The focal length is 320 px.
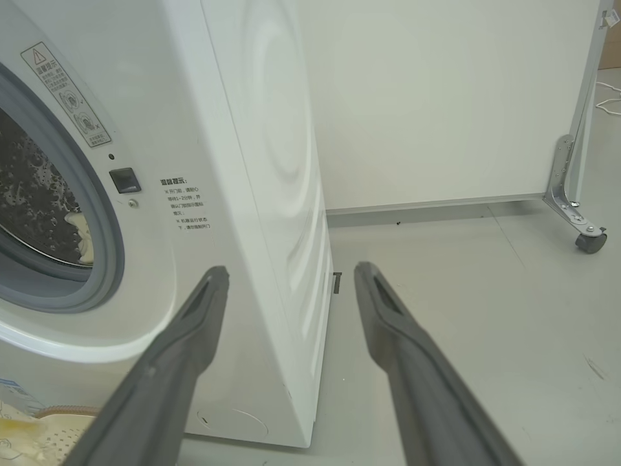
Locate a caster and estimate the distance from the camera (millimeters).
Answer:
(588, 241), 703 millimeters

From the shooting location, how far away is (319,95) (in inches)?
28.18

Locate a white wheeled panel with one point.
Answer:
[436, 97]

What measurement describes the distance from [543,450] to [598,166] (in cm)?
91.2

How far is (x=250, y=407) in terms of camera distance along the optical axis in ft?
1.35

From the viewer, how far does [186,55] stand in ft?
0.63

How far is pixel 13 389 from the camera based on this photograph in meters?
0.53

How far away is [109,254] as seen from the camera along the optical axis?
1.040 ft

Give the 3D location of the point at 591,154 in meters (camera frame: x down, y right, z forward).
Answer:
(-0.249, 0.887, 1.030)

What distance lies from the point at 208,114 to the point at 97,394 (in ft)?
1.60

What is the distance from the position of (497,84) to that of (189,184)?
71.2 cm

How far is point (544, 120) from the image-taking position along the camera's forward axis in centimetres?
71.4

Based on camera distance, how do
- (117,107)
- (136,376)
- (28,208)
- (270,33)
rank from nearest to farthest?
(136,376), (117,107), (270,33), (28,208)

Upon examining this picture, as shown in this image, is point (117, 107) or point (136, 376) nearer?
point (136, 376)

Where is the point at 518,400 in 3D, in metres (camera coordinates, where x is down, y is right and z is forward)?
(0.253, 0.312, 0.489)

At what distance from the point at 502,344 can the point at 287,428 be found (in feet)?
1.30

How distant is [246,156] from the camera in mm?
276

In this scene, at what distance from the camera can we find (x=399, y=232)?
34.56 inches

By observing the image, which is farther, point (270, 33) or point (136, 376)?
point (270, 33)
